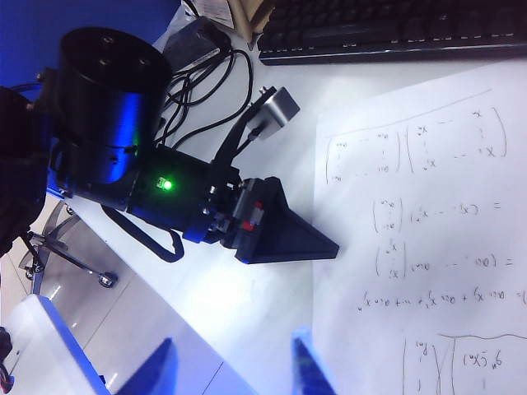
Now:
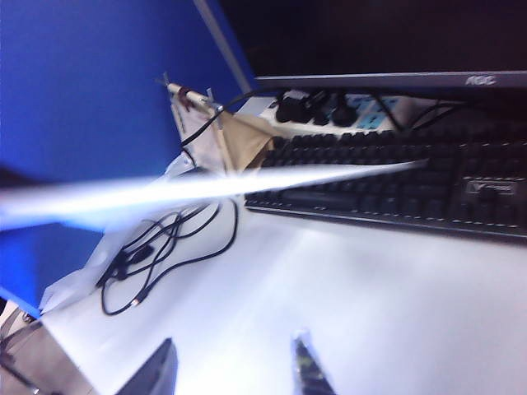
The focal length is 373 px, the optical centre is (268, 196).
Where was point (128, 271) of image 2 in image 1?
hidden
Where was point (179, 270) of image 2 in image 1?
[194, 138]
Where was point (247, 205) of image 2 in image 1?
[262, 57]
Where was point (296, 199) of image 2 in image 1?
[320, 38]
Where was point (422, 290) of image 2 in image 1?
[480, 127]
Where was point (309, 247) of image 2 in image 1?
[337, 96]
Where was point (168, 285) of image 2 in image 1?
hidden
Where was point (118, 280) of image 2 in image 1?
hidden
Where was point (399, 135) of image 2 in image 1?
out of view
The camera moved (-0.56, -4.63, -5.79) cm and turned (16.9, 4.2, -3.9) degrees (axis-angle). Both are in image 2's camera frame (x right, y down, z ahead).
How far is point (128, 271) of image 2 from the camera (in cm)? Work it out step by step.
Same point in image 1: hidden, so can't triangulate
Estimated depth ≈ 60.3 cm
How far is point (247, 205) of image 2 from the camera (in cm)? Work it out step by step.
Same point in image 1: (262, 57)
Lens distortion: small
With the camera's turn undone = (262, 57) rotated by (-16.9, -4.2, 3.9) degrees = (241, 172)
Parallax in y = 172 − 205 = -33 px
Pixels from centre = 172 − 196 = -24 px
Depth = (focal length × move down − pixels from centre × move ahead) ÷ parallax = (373 × (-4.63) − (-24) × (-5.79)) ÷ (-33) = (-1726.99 − 138.96) ÷ (-33) = -1865.95 ÷ (-33) = 56.5 cm
